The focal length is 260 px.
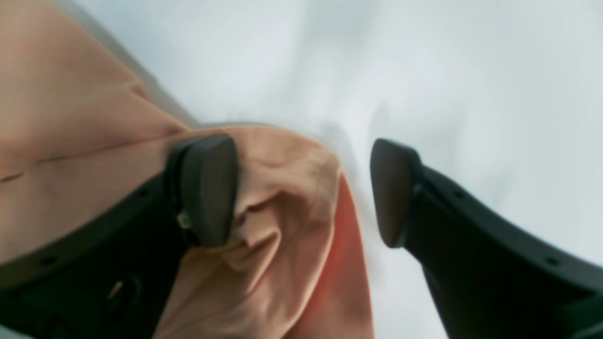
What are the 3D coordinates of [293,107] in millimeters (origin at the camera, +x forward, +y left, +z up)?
(141, 5, 34)

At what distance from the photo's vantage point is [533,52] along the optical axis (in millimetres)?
147

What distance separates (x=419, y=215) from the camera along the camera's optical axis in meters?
0.077

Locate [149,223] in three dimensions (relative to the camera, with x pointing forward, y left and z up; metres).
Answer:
(0.069, 0.041, -0.014)

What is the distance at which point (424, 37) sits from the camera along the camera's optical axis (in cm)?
14.6

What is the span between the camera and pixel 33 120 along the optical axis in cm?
10.3

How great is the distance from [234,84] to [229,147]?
0.180 feet

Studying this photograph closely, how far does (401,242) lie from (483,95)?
0.113 meters

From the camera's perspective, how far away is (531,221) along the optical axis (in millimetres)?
141

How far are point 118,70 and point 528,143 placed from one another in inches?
8.37

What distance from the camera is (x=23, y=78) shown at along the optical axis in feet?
0.342

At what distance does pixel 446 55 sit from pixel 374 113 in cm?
5.4

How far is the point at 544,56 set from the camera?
14.7 cm

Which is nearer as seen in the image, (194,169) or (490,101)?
(194,169)

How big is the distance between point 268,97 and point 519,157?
0.144 m

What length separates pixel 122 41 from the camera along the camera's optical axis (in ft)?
0.459

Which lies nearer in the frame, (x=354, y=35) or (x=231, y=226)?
(x=231, y=226)

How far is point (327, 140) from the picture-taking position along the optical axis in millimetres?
140

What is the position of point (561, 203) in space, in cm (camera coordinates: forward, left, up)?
(14.2, -14.5, -1.9)

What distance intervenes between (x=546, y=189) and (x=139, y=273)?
19.5 cm
